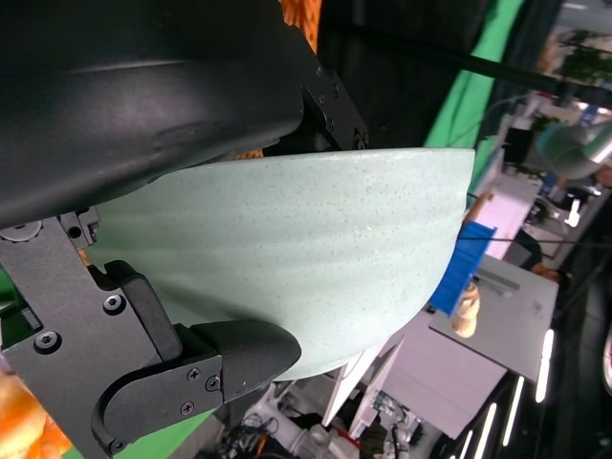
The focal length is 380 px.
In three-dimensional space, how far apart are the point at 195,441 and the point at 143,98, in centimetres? Measured point to point, the point at 195,441 and the point at 143,98 are 300.9cm apart.
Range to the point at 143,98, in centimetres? The point at 143,98 lies at roughly 4.9cm from the camera.
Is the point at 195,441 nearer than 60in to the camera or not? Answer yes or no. no
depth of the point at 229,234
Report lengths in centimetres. In camera coordinates, the point at 229,234 has a depth of 8.1cm.
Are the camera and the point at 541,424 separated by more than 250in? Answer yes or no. no
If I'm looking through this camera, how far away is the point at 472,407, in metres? The camera sees the point at 472,407 at a depth of 3.599m.
